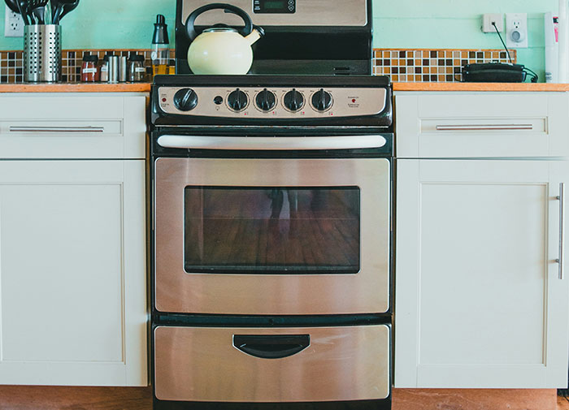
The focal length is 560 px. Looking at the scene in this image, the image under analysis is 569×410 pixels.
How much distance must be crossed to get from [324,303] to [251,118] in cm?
52

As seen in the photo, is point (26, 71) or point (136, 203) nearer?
point (136, 203)

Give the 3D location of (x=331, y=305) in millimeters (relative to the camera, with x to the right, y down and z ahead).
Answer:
(123, 265, 1459)

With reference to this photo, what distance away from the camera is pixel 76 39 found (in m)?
2.05

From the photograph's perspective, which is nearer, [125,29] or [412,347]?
[412,347]

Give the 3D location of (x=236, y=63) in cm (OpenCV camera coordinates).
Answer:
(-13, -40, 157)

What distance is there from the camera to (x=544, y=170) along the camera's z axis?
1.48 m

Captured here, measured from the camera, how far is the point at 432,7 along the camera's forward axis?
2.05 m

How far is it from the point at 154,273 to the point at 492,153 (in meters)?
0.95

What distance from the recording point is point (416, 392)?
1.57 m

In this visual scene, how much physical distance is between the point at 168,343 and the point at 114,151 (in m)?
0.53

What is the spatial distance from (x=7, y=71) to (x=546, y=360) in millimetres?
2045

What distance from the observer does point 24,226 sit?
4.88 ft

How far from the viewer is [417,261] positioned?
4.87 ft

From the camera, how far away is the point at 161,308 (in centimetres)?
146

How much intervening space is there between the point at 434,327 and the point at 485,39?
115 cm

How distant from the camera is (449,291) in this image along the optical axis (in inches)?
58.7

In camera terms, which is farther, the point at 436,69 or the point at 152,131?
the point at 436,69

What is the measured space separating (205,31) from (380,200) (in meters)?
0.71

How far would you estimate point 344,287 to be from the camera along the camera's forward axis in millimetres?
1458

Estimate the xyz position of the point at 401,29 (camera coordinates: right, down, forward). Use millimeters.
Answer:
(434, -649, 2053)
